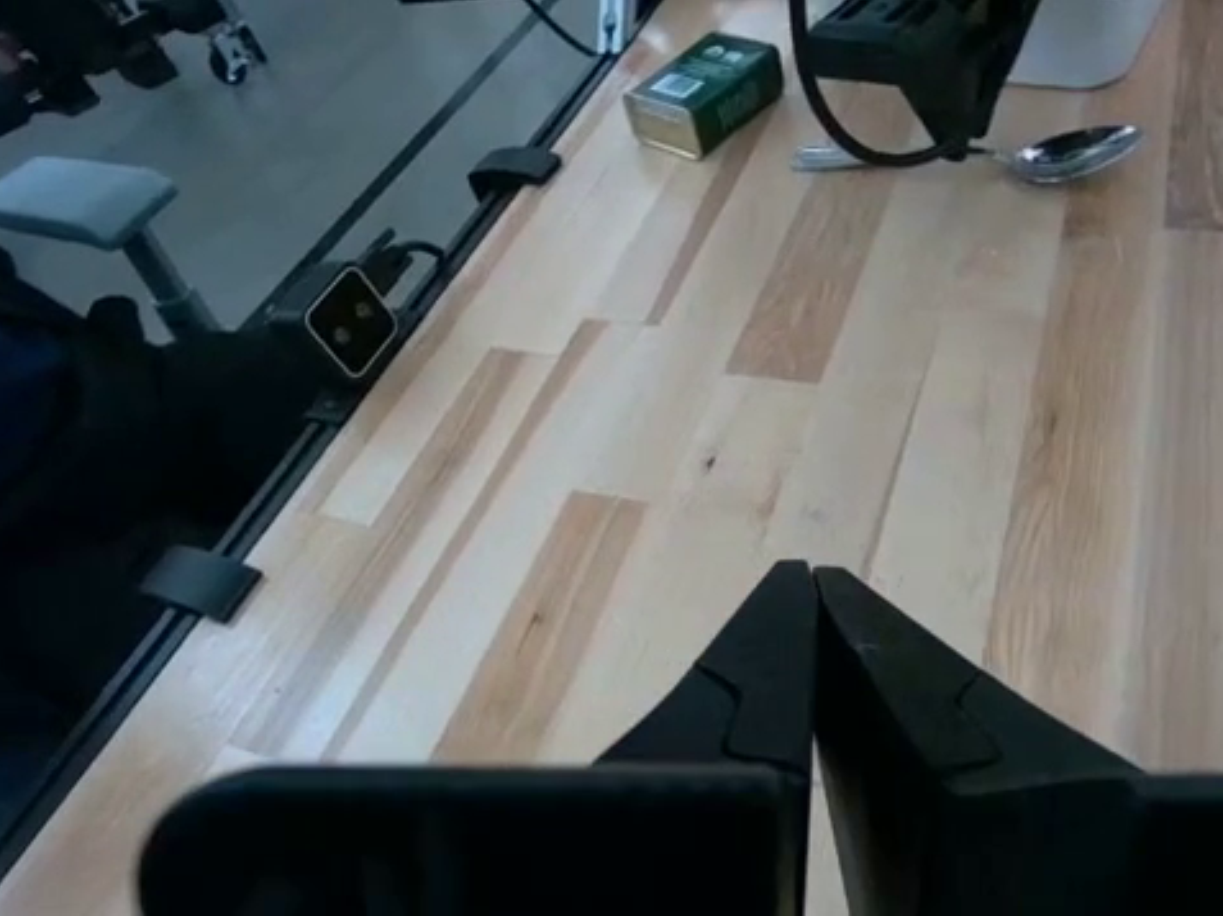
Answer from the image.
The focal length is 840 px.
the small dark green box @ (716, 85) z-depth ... 48.1 centimeters
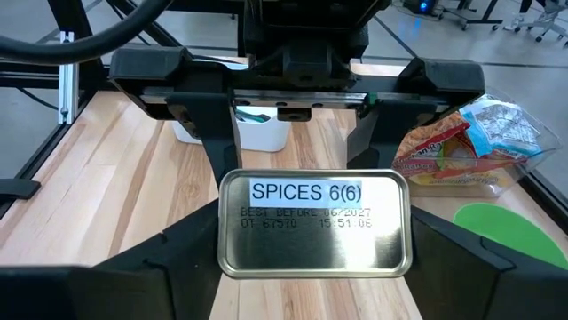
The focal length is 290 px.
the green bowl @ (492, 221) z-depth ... 36.2 centimeters
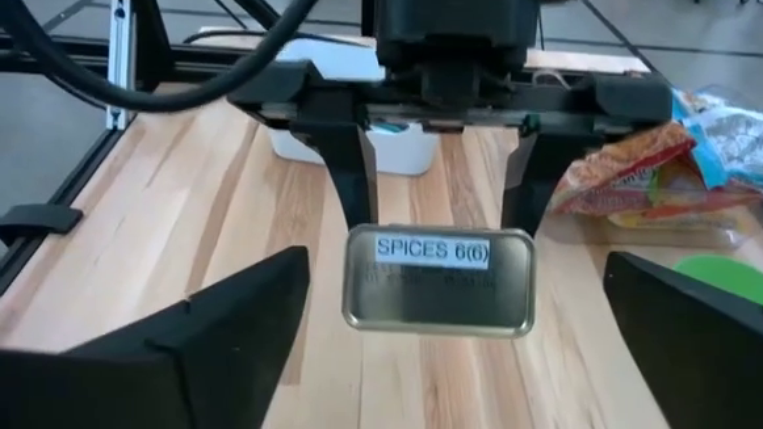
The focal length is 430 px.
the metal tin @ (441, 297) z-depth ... 13.1 centimeters
